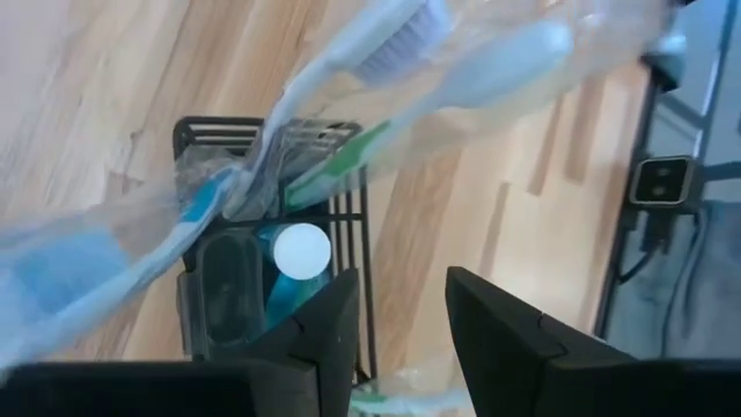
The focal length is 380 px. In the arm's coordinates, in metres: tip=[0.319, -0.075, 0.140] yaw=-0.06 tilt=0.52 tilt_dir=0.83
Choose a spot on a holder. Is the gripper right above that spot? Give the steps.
Holder: pixel (272, 289)
Spot straight below the gripper: (311, 250)
Error right in the image ≈ -0.034 m
Error up in the image ≈ -0.009 m
Image right, in the arm's axes = (cos(yaw), sin(yaw)) = (cos(-0.06), sin(-0.06)) = (0.998, -0.060)
Image up, in the arm's axes = (-sin(yaw), cos(yaw)) = (0.060, 0.998)
Move = error right × image right + error up × image up = -0.034 × (0.998, -0.060) + (-0.009) × (0.060, 0.998) = (-0.034, -0.007) m
New position = tip + move = (0.319, -0.075) + (-0.034, -0.007) = (0.285, -0.082) m
Distance to move = √((-0.034)² + (-0.007)²) = 0.035 m
Lined up (within 0.02 m)? 0.035 ≥ 0.02, so no
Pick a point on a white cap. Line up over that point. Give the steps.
White cap: pixel (303, 250)
Spot straight below the gripper: (311, 250)
Error right in the image ≈ -0.023 m
Error up in the image ≈ 0.006 m
Image right, in the arm's axes = (cos(yaw), sin(yaw)) = (cos(-0.06), sin(-0.06)) = (0.998, -0.060)
Image up, in the arm's axes = (-sin(yaw), cos(yaw)) = (0.060, 0.998)
Move = error right × image right + error up × image up = -0.023 × (0.998, -0.060) + 0.006 × (0.060, 0.998) = (-0.023, 0.007) m
New position = tip + move = (0.319, -0.075) + (-0.023, 0.007) = (0.296, -0.068) m
Distance to move = √((-0.023)² + 0.007²) = 0.024 m
Already lined up (within 0.02 m)? 0.024 ≥ 0.02, so no
